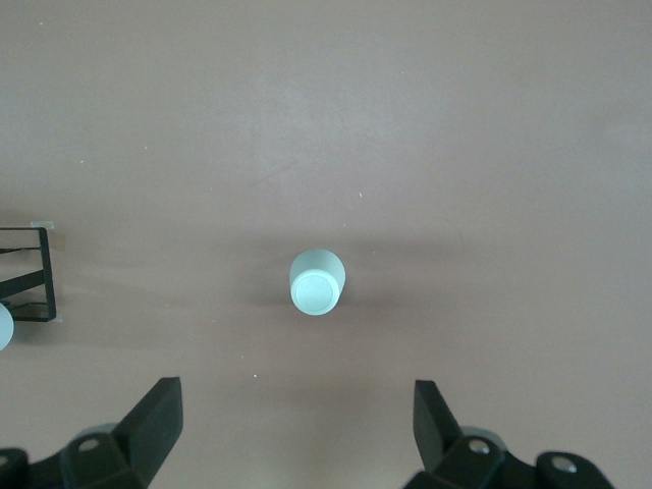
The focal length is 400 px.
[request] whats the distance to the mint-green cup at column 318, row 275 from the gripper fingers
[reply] 29.2 cm
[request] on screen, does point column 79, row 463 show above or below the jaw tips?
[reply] below
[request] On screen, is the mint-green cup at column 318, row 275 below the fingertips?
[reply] no
